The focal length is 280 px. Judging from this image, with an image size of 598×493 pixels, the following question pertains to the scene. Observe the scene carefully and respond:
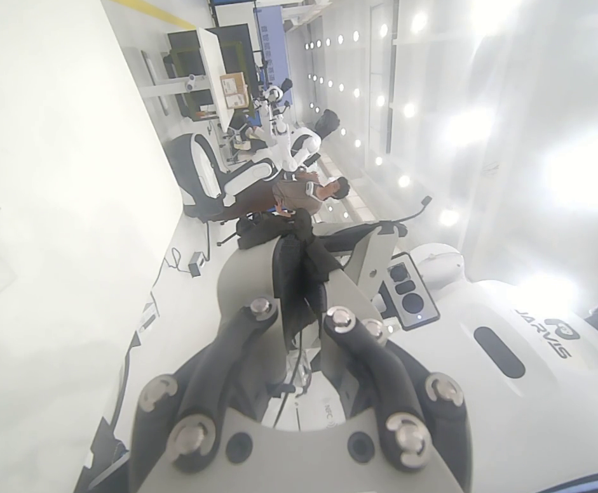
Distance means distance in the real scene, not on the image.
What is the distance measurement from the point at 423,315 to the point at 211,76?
199.2cm

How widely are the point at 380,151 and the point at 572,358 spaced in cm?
639.4

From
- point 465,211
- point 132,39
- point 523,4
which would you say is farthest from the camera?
point 465,211

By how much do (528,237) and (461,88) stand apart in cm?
224.8

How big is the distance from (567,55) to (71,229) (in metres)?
4.15

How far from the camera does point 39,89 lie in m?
0.34

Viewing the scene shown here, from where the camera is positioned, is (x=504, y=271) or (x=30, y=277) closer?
(x=30, y=277)

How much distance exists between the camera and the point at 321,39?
20.877 feet

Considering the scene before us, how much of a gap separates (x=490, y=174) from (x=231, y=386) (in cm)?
463.7

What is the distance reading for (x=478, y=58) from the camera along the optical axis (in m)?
3.56

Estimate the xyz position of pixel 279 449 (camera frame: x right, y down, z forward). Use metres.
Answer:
(-0.004, 0.044, 0.062)

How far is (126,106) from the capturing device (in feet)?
1.77

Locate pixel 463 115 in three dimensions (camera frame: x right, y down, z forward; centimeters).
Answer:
(235.8, -186.5, 395.2)

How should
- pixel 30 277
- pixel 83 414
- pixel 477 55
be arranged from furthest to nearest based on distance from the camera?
pixel 477 55
pixel 83 414
pixel 30 277

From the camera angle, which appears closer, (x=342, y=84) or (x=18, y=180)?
(x=18, y=180)

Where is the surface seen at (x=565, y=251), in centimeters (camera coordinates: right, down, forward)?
(304.8, 5.7, 312.9)

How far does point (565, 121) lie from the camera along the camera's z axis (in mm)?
2818

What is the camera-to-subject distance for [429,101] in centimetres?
450.7

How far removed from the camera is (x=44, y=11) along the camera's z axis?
0.37 meters

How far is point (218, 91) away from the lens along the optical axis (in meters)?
1.94

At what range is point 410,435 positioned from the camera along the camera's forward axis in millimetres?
60

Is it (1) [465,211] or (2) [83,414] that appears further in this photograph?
(1) [465,211]

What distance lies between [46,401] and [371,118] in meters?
6.85
